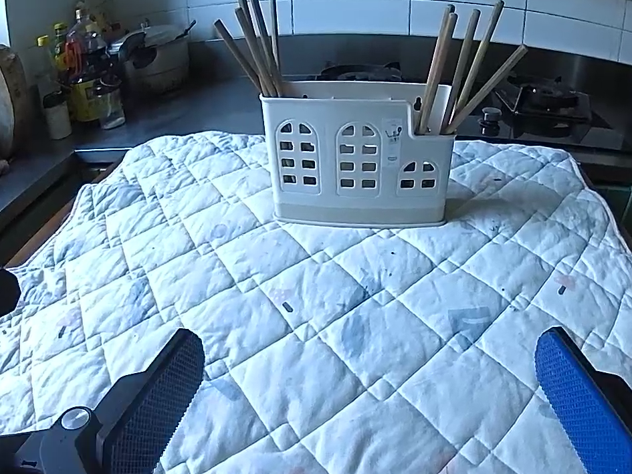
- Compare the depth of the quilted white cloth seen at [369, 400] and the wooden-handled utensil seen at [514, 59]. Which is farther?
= wooden-handled utensil
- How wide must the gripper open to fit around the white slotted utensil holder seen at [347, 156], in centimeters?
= 18.7
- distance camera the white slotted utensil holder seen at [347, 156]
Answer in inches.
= 16.0
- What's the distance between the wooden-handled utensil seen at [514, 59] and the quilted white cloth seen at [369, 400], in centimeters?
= 29.0
